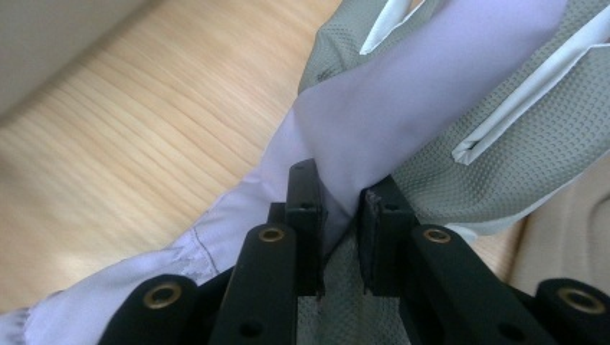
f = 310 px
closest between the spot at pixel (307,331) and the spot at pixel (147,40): spot at pixel (307,331)
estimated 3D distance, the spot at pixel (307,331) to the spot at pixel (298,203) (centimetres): 3.1
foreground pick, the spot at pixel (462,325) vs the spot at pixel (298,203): spot at pixel (462,325)
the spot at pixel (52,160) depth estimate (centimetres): 15.9
